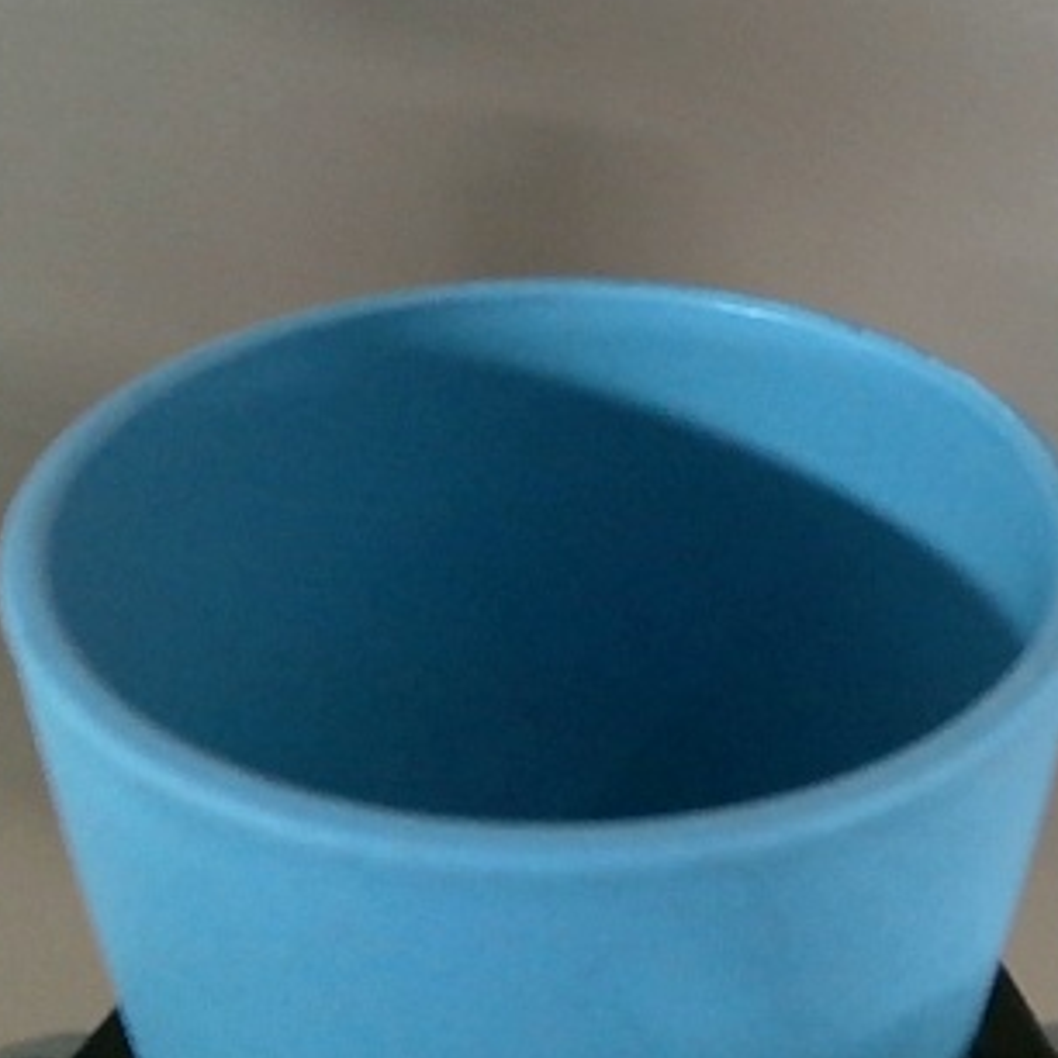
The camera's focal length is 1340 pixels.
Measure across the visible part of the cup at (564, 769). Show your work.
True span: about 6.9 cm
Edges: (46, 769), (1052, 769)
Span in pixels = 1052 - 46 = 1006 px
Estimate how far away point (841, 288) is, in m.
0.22
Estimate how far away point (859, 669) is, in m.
0.14
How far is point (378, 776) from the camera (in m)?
0.14
